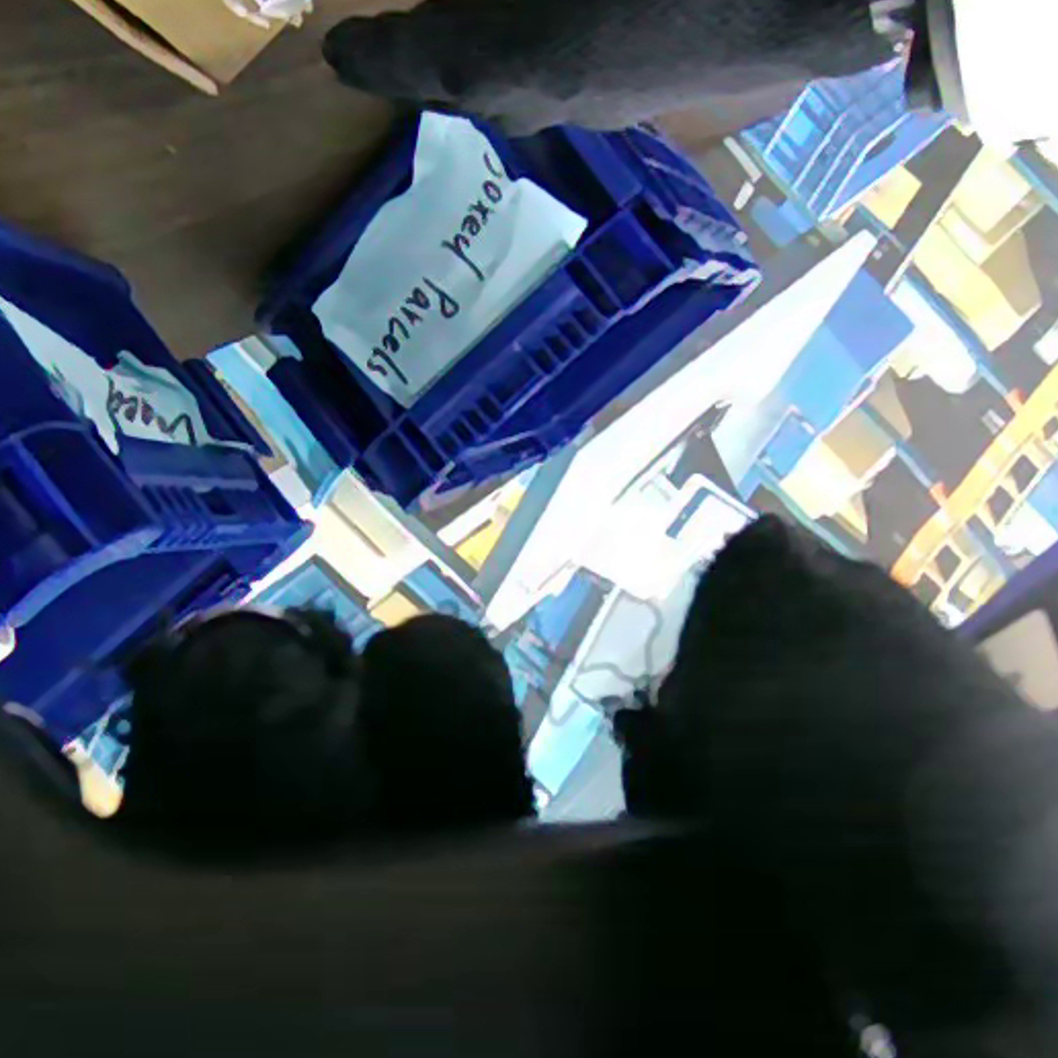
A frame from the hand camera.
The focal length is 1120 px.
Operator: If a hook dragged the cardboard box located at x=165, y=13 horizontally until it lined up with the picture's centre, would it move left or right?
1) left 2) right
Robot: 2
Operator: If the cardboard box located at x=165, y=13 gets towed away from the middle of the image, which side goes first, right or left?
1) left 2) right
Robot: 1
